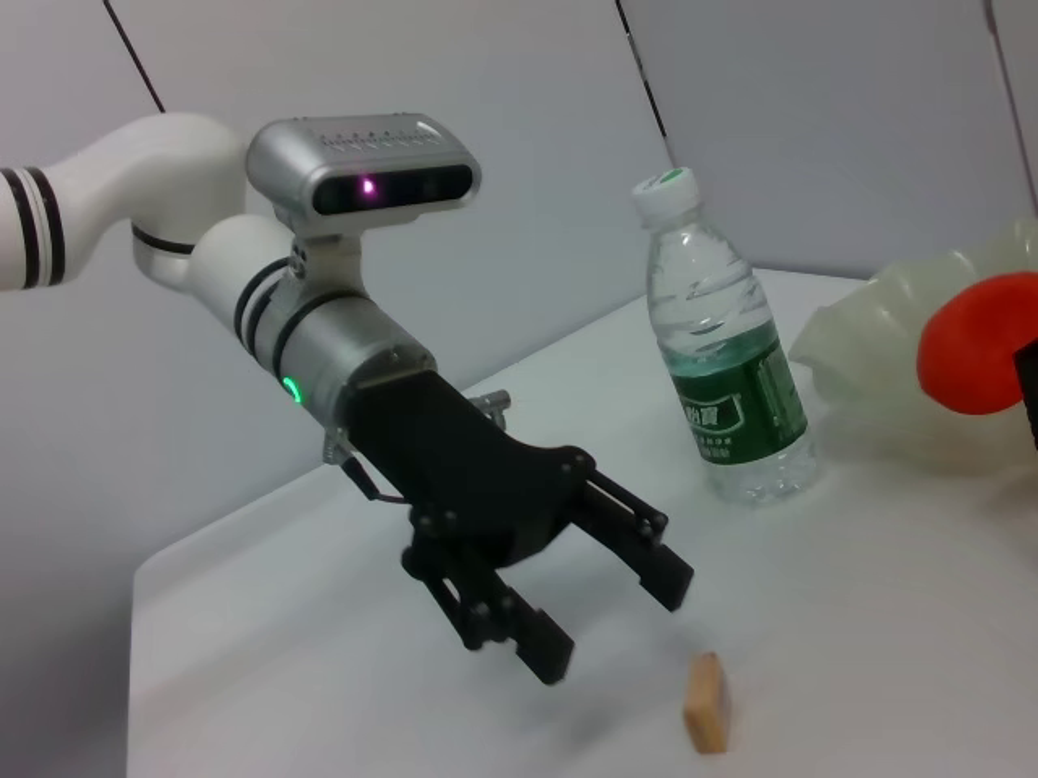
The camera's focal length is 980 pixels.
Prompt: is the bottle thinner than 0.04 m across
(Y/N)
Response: N

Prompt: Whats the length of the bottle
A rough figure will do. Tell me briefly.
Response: Roughly 0.18 m at its longest.

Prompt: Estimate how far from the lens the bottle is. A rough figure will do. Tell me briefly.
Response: Maybe 0.48 m.

